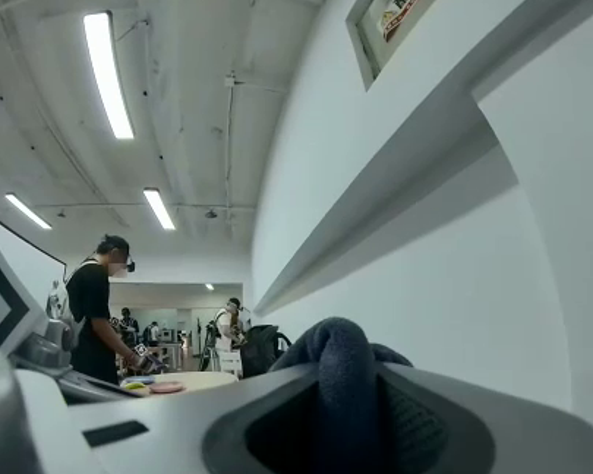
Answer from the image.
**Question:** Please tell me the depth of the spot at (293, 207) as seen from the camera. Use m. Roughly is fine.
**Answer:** 1.14m

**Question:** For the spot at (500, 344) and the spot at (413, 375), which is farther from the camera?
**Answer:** The spot at (500, 344)

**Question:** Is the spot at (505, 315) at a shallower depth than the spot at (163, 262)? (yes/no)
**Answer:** Yes

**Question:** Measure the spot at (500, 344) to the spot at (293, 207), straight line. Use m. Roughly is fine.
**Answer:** 1.02m

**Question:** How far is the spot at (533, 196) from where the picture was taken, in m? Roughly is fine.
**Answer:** 0.17m

